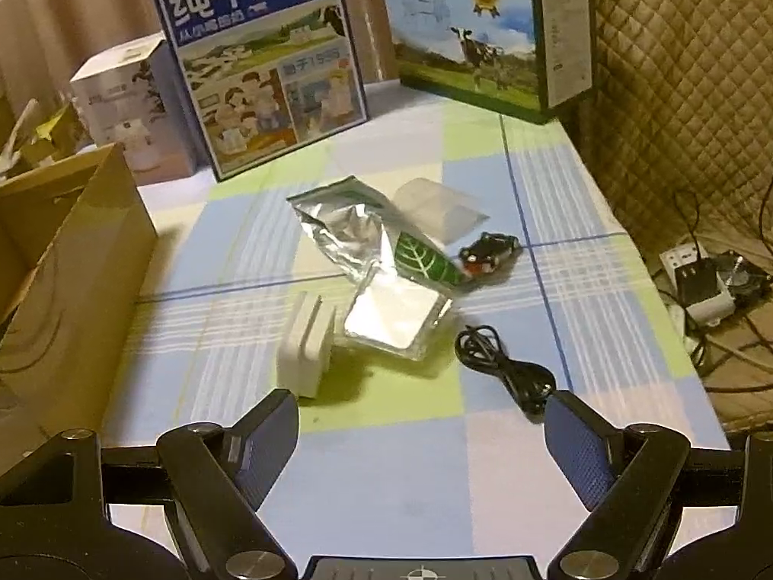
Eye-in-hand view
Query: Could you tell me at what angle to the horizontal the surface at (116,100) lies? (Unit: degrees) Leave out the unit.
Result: 90
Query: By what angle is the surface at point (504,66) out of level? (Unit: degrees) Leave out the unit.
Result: 90
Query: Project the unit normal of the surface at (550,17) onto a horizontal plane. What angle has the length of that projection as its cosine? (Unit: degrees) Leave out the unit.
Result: 1
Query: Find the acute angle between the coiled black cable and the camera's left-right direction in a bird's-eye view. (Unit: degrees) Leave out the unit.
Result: 65
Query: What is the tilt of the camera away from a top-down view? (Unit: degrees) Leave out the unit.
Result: 50
